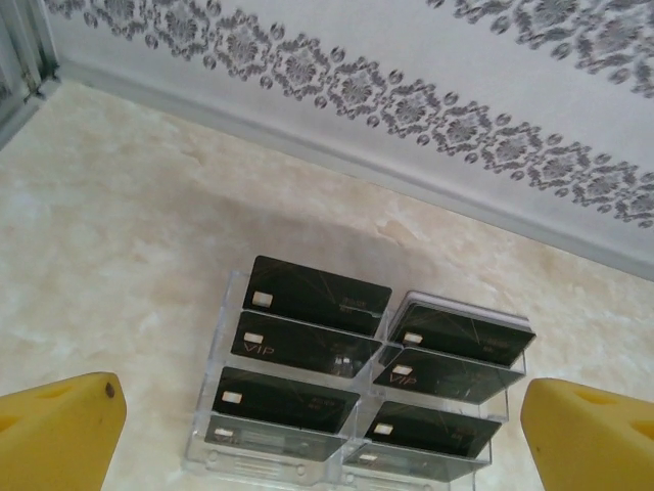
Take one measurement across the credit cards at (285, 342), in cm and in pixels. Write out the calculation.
Real span: about 8.5 cm
Opposite edges: (236, 331), (368, 361)
Span in the image = sqrt((368 - 236)^2 + (361 - 331)^2) = 135 px
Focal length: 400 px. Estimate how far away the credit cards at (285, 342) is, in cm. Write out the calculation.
Distance = focal length * real span / span in the image = 400 * 8.5 / 135 = 25.2 cm
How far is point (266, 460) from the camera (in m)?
0.278
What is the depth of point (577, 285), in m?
0.455
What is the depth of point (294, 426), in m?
0.264
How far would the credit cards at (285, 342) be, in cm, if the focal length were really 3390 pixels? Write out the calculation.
Distance = focal length * real span / span in the image = 3390 * 8.5 / 135 = 213.4 cm
